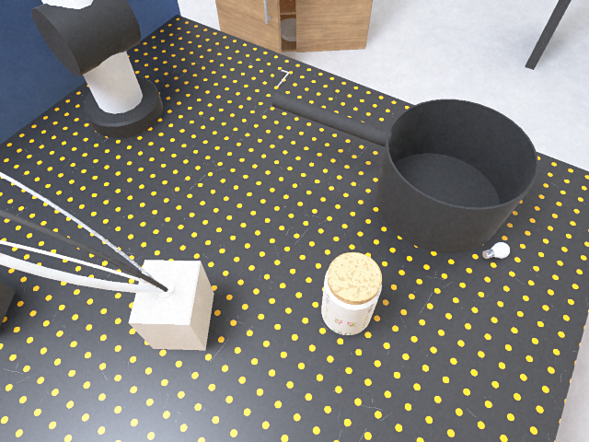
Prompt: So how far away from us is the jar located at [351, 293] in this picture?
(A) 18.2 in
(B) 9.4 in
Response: A

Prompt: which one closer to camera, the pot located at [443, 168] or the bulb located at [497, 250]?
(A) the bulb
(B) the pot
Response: A

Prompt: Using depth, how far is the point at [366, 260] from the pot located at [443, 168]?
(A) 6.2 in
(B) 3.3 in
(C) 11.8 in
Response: C

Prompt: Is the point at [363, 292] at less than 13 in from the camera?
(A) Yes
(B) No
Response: B

